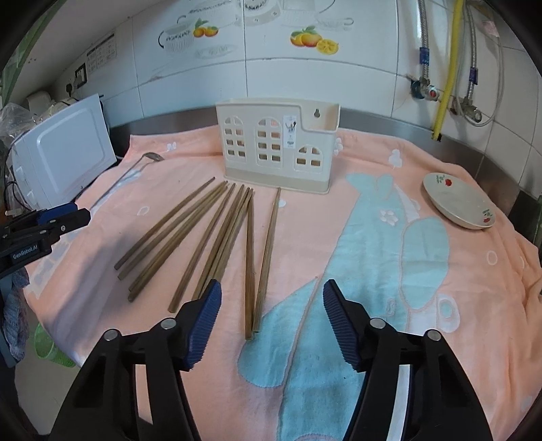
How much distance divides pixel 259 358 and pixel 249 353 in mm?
10

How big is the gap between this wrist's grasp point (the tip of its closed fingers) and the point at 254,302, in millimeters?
76

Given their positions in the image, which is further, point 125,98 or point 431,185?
point 125,98

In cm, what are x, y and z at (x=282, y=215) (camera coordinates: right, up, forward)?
(1.6, 2.1, 29.2)

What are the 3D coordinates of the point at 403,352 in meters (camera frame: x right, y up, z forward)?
(0.052, -0.048, 0.059)

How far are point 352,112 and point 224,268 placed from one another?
1.274ft

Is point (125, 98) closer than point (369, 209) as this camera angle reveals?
No

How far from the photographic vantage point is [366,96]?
34.4 centimetres

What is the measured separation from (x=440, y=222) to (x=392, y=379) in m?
0.346

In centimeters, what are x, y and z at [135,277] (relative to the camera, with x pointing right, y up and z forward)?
(-16.6, -5.8, 21.3)

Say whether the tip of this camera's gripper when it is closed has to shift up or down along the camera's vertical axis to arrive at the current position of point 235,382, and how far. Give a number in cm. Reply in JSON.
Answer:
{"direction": "down", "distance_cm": 8.9}

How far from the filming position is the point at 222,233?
0.264 metres

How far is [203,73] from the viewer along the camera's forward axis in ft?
1.213

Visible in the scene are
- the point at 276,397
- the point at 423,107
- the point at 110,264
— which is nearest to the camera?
the point at 276,397

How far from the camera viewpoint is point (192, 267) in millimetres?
226

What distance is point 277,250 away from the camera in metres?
0.244

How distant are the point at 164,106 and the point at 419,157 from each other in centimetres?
65.0

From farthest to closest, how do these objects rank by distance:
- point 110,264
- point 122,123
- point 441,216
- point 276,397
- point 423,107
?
point 122,123 > point 423,107 > point 441,216 > point 110,264 > point 276,397

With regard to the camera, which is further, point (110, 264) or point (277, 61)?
point (277, 61)

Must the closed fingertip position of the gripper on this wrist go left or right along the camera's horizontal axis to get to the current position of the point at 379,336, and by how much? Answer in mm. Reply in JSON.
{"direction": "right", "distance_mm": 41}

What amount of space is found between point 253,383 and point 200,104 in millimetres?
548

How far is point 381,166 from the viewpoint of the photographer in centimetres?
40.1

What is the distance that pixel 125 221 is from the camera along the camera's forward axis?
29.2 cm

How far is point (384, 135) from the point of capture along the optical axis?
1.207 feet

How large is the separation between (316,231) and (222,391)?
0.214 m

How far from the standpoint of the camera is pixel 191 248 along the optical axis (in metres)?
0.248

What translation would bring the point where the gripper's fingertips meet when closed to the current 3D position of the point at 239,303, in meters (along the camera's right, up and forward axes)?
(-0.032, -0.035, 0.066)
